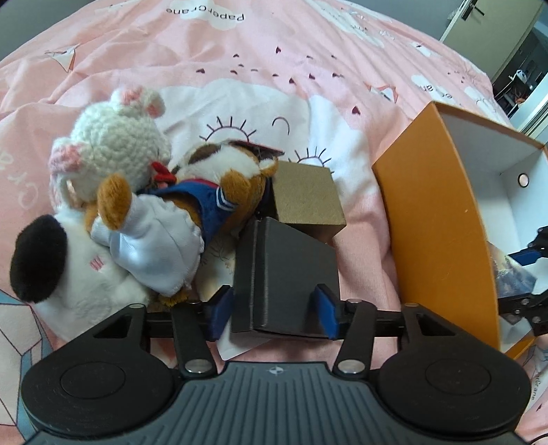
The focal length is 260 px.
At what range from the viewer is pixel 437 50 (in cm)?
76.5

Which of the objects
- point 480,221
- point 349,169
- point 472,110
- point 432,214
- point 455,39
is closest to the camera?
point 480,221

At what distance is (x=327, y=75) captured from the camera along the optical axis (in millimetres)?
298

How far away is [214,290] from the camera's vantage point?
17.2cm

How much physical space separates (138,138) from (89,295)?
0.07 metres

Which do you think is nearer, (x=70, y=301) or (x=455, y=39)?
(x=70, y=301)

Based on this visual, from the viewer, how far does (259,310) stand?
0.12m

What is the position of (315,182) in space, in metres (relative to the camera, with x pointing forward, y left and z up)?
(0.209, -0.034, 0.033)

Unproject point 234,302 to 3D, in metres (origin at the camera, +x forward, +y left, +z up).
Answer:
(0.138, 0.022, -0.044)

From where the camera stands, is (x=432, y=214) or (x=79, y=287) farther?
(x=432, y=214)

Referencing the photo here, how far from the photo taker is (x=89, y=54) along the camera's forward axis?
9.13 inches

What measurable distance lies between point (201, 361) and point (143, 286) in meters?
0.07

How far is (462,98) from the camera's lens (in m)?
0.51

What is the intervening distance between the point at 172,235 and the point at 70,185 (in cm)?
5.8

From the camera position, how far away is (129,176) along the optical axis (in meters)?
0.10

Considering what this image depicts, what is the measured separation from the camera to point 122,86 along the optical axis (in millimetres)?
205

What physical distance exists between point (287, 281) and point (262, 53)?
14.98 inches

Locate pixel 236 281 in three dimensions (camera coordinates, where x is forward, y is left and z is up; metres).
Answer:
(0.145, 0.021, -0.034)

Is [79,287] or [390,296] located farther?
[390,296]

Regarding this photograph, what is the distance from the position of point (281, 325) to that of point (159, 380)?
81 millimetres

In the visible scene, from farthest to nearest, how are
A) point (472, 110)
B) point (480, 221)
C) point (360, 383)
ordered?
point (472, 110), point (480, 221), point (360, 383)

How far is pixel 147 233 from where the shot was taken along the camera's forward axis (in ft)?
0.30

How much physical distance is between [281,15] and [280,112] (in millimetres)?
350
